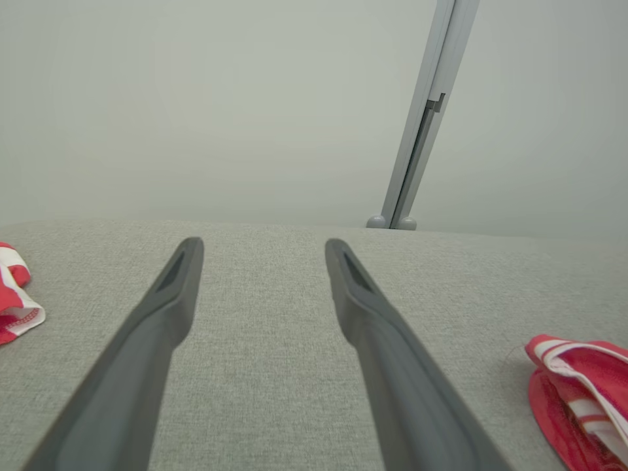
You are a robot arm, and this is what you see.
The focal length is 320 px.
Q1. Find the distance between the point at (x=366, y=253) and the camera. [cm]
A1. 36.2 cm

Q2. Find the distance between the point at (x=350, y=443) and the camera. [cm]
A2. 18.3 cm

Q3. Find the distance between the point at (x=30, y=314) and the camera. [cm]
A3. 21.2 cm

Q4. Find the distance between the point at (x=117, y=84) and the camera. [cm]
A4. 52.1 cm

Q5. Find the distance between the point at (x=318, y=357) and the camera. [cm]
A5. 22.8 cm

Q6. Find the distance between the point at (x=135, y=338) and the camera. [cm]
A6. 6.5 cm

Q7. How far into the scene is the point at (x=413, y=344), counting from the camera? [cm]
A7. 7.1 cm

